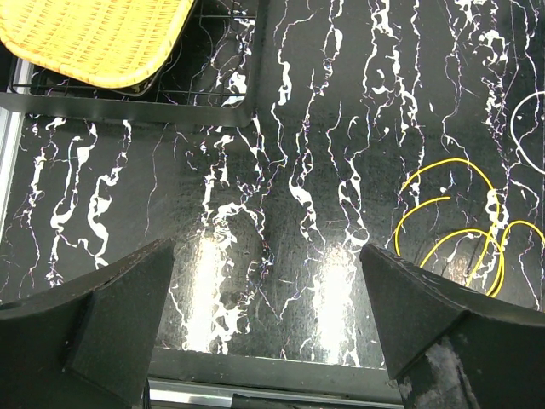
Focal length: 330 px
Would you say pixel (380, 181) or pixel (467, 293) is farther from the camera? Out of pixel (380, 181) and pixel (467, 293), the one further from the camera is pixel (380, 181).
Can you tell how much farther the camera is from pixel (62, 58) than from pixel (386, 293) in cm? With pixel (386, 293) set to zero depth, pixel (62, 58) sits at 21.1 cm.
Can you tell how far pixel (293, 285) is from the camera in cm? In this image, the depth of pixel (293, 285) is roughly 35.3 cm.
